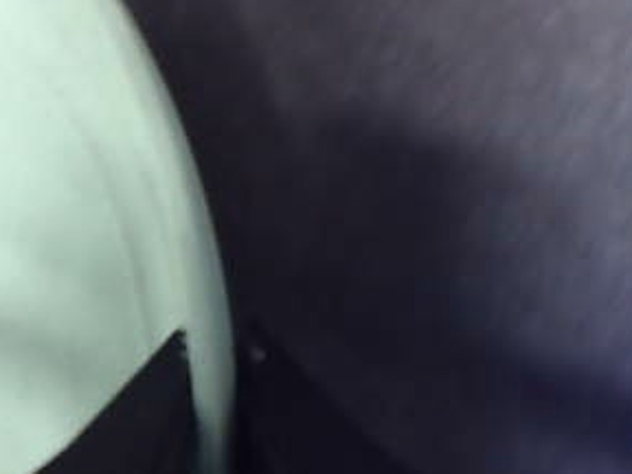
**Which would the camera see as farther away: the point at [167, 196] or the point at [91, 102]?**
point at [91, 102]

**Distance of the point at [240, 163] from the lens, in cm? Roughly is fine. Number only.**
16

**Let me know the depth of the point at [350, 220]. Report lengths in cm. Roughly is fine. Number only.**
15

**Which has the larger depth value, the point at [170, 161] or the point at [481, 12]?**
point at [481, 12]

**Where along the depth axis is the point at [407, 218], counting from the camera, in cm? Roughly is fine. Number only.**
15

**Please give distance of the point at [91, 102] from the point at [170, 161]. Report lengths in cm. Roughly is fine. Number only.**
4

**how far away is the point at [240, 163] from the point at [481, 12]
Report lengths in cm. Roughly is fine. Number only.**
4

